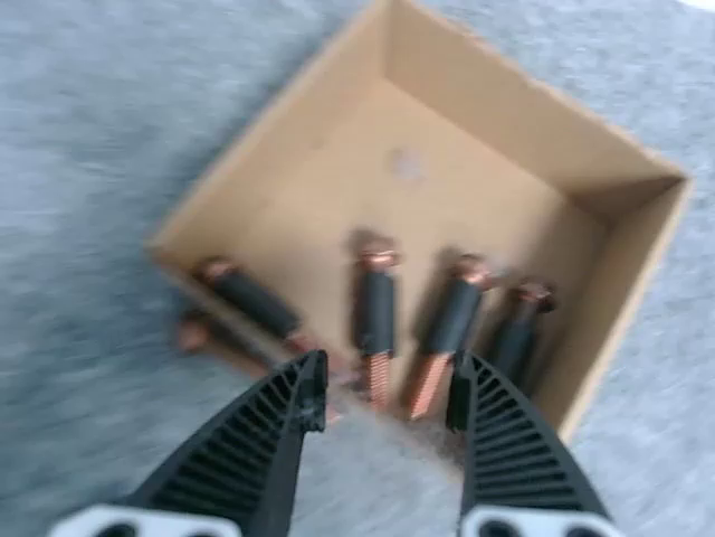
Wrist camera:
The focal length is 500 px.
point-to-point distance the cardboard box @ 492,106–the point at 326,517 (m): 0.191
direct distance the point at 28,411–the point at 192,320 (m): 0.071
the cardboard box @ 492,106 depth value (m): 0.235
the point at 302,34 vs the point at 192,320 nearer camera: point at 192,320
